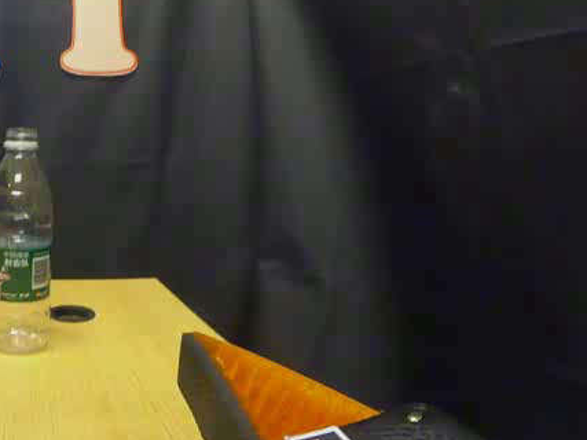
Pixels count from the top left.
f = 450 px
### How far is point x=323, y=154 from me, looking through this camera, in centimeters? Leave out the unit.
81.8

### How far is point x=256, y=179 from me, looking through this camera, in centimeters? Leave out the unit.
86.7

### How far is point x=358, y=160 from me, looking through this camera, in centimeters? Leave out the unit.
80.0

### How far is point x=406, y=253 from me, looking through this camera, in centimeters? Leave out the unit.
75.3

